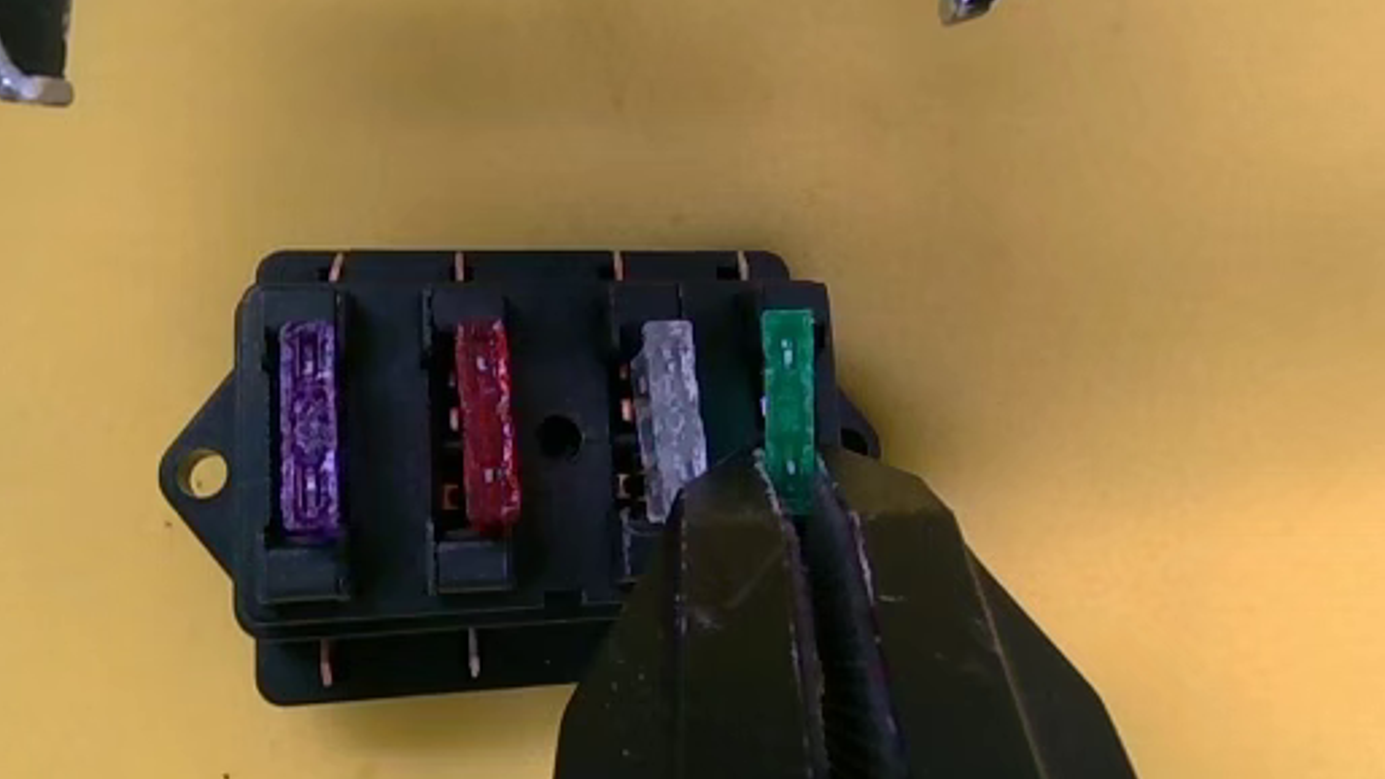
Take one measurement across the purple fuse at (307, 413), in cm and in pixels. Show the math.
Real size ≈ 2.3 cm
Opposite edges: (305, 322), (310, 540)
Size in pixels = √((310 − 305)² + (540 − 322)²) = 218 px
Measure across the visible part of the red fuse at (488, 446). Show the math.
Real size ≈ 2.3 cm
Opposite edges: (478, 318), (495, 533)
Size in pixels = √((495 − 478)² + (533 − 318)²) = 216 px
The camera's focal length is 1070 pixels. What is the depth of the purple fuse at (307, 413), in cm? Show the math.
Distance = focal length × real size / size in pixels = 1070 × 2.3 / 218 = 11.3 cm
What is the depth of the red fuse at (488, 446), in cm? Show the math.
Distance = focal length × real size / size in pixels = 1070 × 2.3 / 216 = 11.4 cm
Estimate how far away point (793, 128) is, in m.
0.14
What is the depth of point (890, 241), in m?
0.14
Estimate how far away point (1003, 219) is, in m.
0.14
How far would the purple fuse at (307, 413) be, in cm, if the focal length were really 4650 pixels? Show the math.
Distance = focal length × real size / size in pixels = 4650 × 2.3 / 218 = 49.1 cm
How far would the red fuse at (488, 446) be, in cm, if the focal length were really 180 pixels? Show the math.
Distance = focal length × real size / size in pixels = 180 × 2.3 / 216 = 1.9 cm
